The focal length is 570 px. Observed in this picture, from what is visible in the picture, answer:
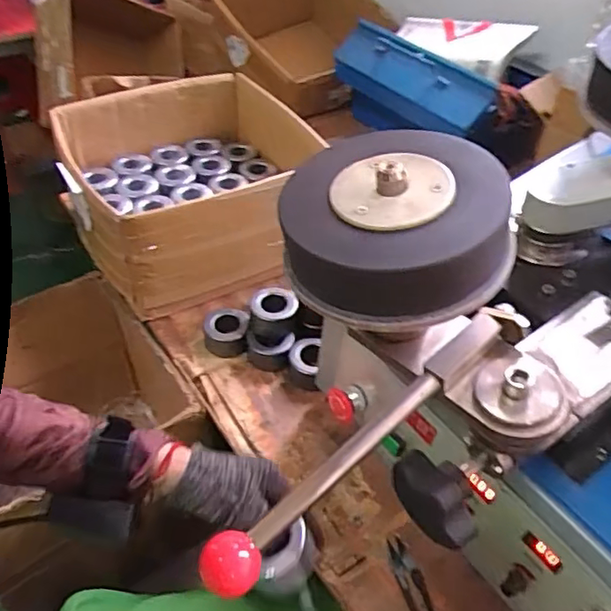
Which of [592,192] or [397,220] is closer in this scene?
[397,220]

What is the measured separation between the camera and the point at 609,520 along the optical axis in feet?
1.352

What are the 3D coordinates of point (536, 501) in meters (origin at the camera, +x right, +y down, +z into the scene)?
(0.176, 0.149, 0.436)

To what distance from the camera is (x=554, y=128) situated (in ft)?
3.090

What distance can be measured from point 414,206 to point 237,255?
492mm

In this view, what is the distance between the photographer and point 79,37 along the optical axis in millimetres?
1450

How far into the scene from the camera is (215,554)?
296mm

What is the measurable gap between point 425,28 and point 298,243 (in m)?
0.992

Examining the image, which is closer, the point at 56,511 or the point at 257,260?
the point at 56,511

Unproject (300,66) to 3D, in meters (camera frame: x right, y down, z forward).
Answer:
(-0.013, -0.624, 1.490)

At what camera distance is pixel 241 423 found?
2.236 ft

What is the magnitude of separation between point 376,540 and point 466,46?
92.8 centimetres

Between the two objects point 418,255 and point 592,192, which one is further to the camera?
point 592,192

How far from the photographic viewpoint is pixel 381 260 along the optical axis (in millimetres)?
296

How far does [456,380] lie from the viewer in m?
0.362

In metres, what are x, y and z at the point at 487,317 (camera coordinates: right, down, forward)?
(0.119, 0.008, 0.373)

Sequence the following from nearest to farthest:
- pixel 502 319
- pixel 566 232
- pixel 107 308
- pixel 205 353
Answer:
pixel 502 319 < pixel 566 232 < pixel 205 353 < pixel 107 308

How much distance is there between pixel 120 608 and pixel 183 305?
1.231ft

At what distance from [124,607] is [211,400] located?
240 millimetres

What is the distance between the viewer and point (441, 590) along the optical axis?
557 millimetres

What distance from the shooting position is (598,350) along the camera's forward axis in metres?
0.394

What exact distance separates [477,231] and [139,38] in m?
1.432

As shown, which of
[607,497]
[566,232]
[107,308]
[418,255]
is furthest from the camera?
[107,308]
